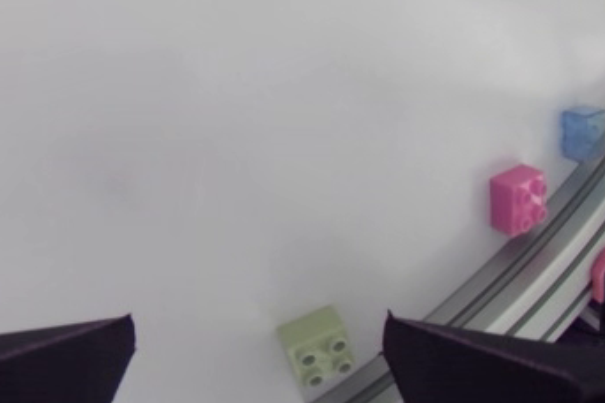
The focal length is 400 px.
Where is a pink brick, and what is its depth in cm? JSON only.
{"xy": [519, 182], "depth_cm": 18.4}
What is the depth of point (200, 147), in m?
0.160
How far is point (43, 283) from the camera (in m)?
0.164
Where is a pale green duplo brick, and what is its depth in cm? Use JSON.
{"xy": [315, 338], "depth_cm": 18.3}
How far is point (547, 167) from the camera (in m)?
0.209
